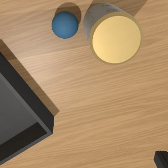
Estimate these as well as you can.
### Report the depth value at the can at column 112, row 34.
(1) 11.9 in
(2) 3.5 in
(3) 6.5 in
1

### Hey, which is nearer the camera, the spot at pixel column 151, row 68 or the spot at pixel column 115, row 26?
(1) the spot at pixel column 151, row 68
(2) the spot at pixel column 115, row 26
2

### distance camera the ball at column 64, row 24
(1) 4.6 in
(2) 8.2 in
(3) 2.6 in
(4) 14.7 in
4

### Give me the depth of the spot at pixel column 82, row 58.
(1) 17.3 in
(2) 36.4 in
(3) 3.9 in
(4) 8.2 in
1

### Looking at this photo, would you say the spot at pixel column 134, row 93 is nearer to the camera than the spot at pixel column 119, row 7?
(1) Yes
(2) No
2

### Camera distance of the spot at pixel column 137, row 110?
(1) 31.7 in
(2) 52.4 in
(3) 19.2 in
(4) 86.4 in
3

